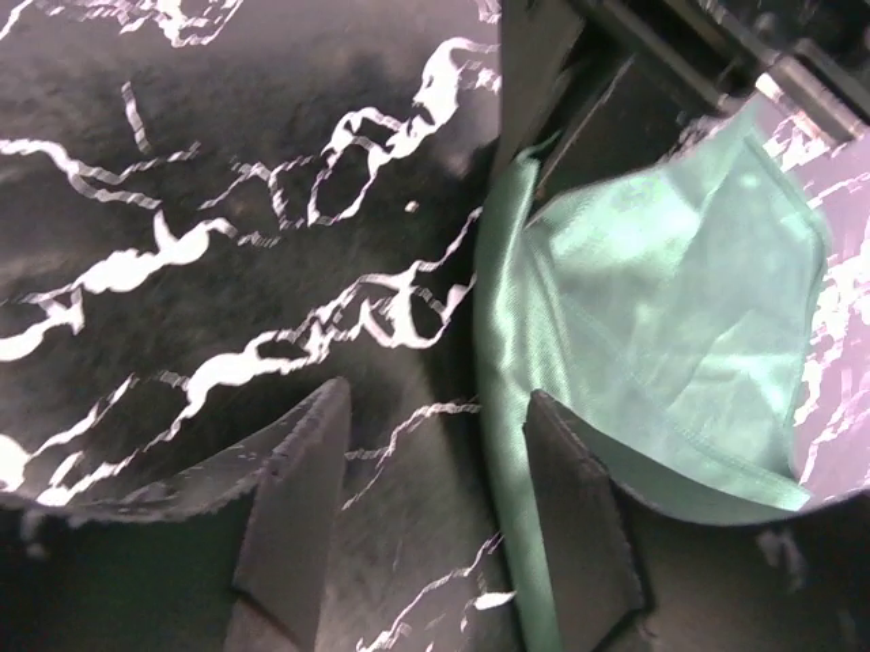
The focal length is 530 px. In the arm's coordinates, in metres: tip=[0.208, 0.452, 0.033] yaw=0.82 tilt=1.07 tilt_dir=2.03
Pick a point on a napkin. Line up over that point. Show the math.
Napkin: at (666, 341)
Spot straight below the gripper: (399, 399)
Gap right in the image ~ 0.140 m
Gap up in the image ~ 0.023 m
Image right, in the arm's axes = (cos(yaw), sin(yaw)) = (cos(0.82), sin(0.82)) = (0.682, 0.731)
Image up, in the arm's axes = (-sin(yaw), cos(yaw)) = (-0.731, 0.682)
Move = gap right * image right + gap up * image up = 0.140 * (0.682, 0.731) + 0.023 * (-0.731, 0.682) = (0.079, 0.118) m
Goal = tip + move = (0.208, 0.452) + (0.079, 0.118) = (0.287, 0.570) m
Length of the move = sqrt(0.079**2 + 0.118**2) = 0.142 m
Lined up already (within 0.02 m)? 0.142 >= 0.02, so no
